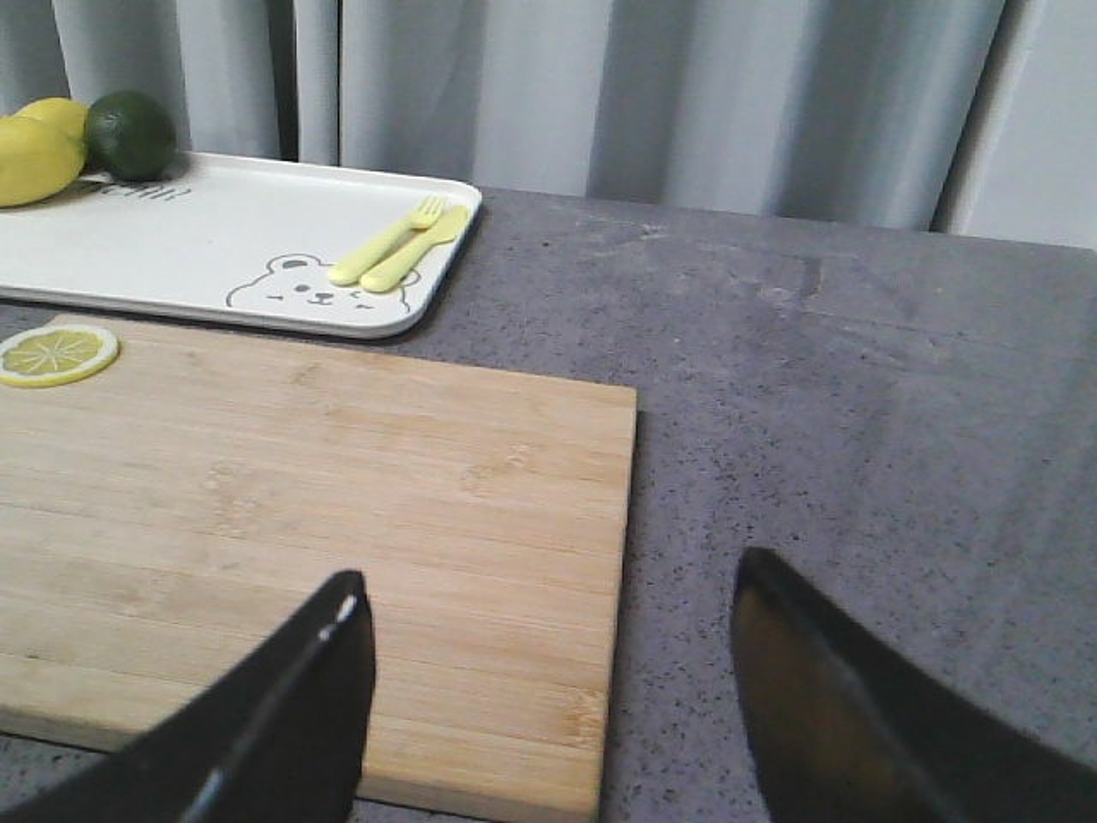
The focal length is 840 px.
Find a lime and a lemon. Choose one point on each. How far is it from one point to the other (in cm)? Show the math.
Lime: at (127, 129), depth ≈ 64.6 cm
Lemon: at (40, 155), depth ≈ 60.7 cm
Difference in the image plane ≈ 5.3 cm
Depth difference = 64.6 − 60.7 = 3.9 cm
Straight-line distance = √(difference in the image plane² + depth difference²) = √(5.3² + 3.9²) = 6.6 cm
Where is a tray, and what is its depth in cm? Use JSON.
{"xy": [233, 240], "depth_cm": 60.0}
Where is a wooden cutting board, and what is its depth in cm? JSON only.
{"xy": [189, 487], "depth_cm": 35.8}
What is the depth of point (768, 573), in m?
0.104
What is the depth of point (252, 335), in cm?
49.8
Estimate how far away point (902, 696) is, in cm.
7.7
